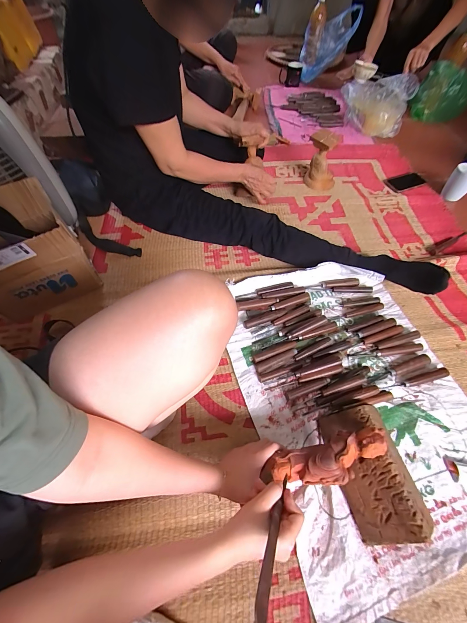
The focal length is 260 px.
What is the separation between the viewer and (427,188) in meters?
0.998

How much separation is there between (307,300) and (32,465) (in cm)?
62.6

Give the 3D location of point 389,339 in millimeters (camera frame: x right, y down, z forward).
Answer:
(385, 69, 634)

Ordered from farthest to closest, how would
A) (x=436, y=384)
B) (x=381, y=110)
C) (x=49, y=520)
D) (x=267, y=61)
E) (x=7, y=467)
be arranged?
(x=267, y=61), (x=381, y=110), (x=436, y=384), (x=49, y=520), (x=7, y=467)

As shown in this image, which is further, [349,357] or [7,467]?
[349,357]

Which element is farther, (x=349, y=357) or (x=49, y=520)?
(x=349, y=357)

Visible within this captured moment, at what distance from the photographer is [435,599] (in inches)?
16.06

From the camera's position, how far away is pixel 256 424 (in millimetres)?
538

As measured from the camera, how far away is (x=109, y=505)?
45.3 cm

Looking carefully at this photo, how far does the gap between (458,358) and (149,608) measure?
758 millimetres

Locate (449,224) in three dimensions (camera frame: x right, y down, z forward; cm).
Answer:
(75.3, -30.1, 89.3)

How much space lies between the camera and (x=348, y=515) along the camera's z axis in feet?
1.496

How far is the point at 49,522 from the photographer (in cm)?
43.9

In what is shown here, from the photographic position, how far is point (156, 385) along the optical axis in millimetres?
288

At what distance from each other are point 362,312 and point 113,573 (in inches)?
26.78

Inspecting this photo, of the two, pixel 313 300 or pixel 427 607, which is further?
pixel 313 300

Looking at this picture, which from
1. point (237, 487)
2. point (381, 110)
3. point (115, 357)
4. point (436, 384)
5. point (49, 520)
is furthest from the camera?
point (381, 110)

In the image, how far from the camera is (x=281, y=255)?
757mm

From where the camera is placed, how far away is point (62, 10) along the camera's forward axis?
147.3 cm

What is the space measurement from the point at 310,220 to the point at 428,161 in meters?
0.981

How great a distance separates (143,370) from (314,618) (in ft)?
1.569

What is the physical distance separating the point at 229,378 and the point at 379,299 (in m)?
0.457

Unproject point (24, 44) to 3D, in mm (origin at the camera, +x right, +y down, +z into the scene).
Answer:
(-927, -1185, 1140)
